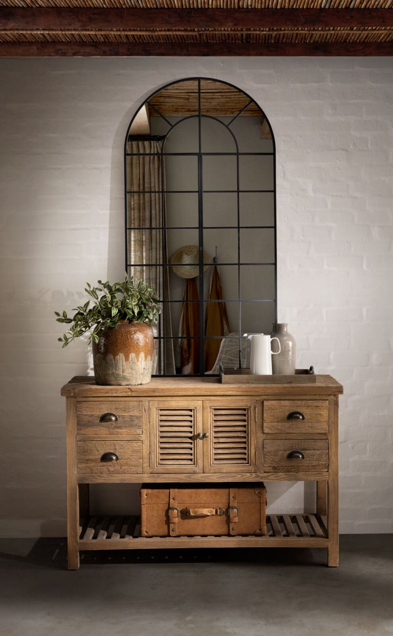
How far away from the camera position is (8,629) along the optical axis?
2.56 meters

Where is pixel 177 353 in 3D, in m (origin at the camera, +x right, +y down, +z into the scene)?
(-0.12, 0.22, 3.61)

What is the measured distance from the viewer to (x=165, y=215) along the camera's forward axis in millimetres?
3602

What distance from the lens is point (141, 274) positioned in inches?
141

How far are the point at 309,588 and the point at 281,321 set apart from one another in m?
1.48

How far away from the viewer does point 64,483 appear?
3588 mm

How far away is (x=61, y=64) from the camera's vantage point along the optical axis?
353 centimetres

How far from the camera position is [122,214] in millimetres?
3549

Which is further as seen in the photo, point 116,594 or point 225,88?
point 225,88

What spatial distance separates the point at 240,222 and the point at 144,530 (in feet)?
6.09

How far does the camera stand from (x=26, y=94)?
353 cm

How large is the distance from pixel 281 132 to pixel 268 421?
1.73 meters

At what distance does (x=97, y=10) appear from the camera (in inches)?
123

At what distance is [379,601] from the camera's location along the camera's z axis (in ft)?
9.05

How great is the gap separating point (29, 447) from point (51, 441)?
0.46ft

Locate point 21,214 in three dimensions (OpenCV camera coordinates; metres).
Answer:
(-1.05, -0.62, 3.55)

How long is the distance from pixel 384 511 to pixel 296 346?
1.15m

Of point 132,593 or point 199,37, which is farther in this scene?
point 199,37

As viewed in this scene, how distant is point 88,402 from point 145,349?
1.32 feet

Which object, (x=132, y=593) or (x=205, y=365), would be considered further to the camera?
(x=205, y=365)

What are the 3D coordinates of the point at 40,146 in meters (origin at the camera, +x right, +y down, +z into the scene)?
(-0.94, -1.03, 3.53)
